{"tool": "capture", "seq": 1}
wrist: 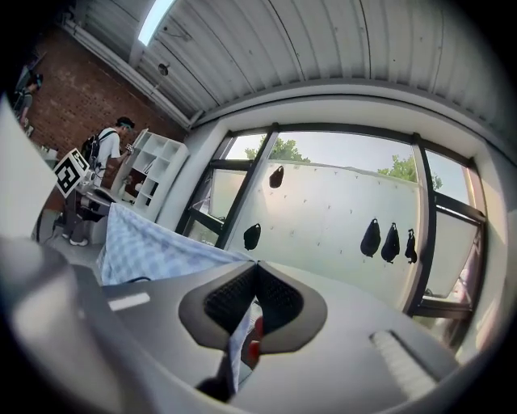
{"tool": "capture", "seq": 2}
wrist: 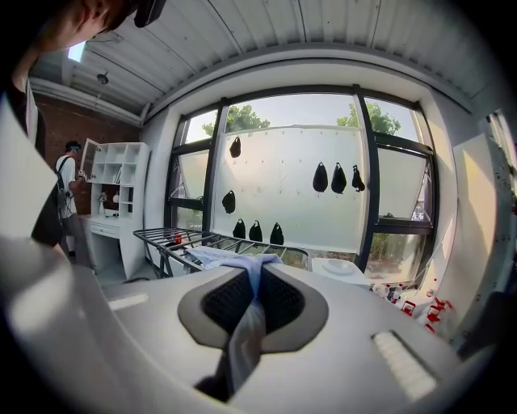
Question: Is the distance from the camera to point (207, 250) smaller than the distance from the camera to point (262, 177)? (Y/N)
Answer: Y

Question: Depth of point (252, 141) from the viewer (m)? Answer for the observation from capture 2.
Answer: Estimated at 1.28 m.

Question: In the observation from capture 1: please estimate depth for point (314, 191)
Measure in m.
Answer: Point (314, 191) sits about 1.01 m away.

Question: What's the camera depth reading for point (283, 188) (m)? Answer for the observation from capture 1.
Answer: Its depth is about 1.16 m.

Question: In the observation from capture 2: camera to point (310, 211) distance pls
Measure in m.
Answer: It's 1.08 m away.

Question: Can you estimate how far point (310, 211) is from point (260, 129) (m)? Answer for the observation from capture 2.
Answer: Looks like 1.03 m.

